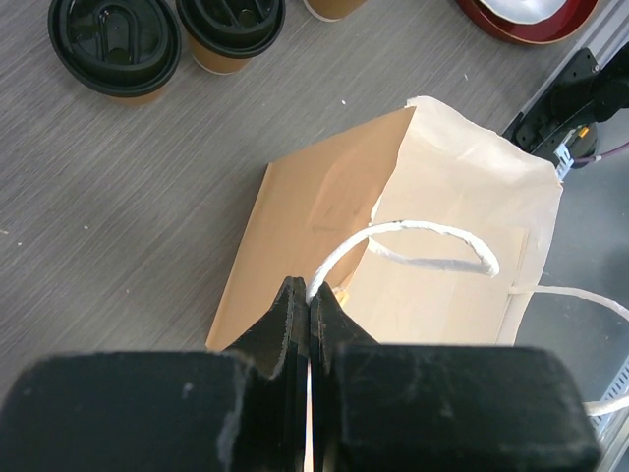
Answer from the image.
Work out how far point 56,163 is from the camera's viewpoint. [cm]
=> Approximately 35.6 cm.
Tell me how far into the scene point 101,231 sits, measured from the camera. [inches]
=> That's 14.7 in.
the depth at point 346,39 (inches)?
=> Depth: 17.7 in.
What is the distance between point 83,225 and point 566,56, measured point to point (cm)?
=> I'd say 68.7 cm.
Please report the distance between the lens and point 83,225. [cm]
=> Close to 36.7 cm.
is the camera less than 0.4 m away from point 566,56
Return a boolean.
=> false
